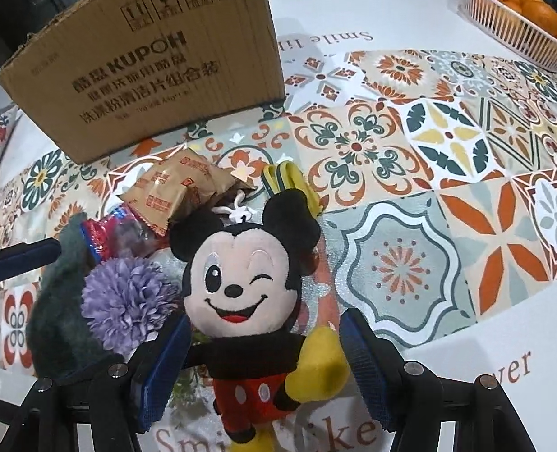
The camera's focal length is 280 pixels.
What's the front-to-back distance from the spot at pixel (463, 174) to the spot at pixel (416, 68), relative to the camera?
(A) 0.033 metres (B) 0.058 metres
B
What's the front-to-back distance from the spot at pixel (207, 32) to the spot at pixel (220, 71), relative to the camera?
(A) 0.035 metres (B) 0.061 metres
A
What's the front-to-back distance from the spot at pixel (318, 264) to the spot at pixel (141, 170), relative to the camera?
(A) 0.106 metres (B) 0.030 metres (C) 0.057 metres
C
